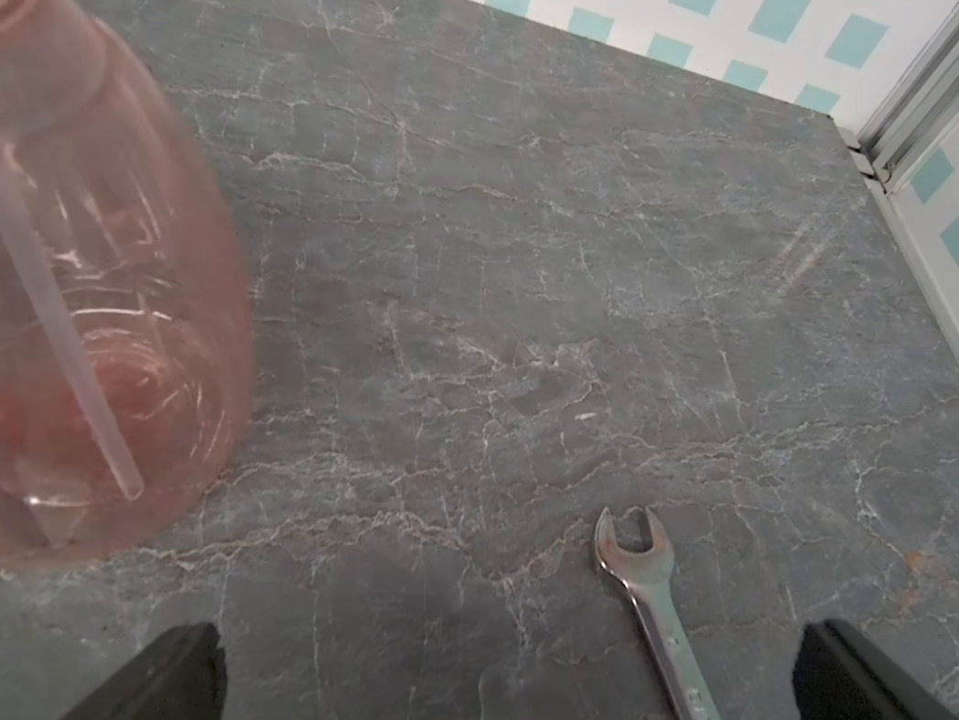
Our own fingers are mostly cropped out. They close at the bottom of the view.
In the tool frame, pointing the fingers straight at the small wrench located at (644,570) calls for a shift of 4.1 centimetres to the right and 5.9 centimetres down.
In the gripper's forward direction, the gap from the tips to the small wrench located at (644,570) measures 7.4 centimetres.
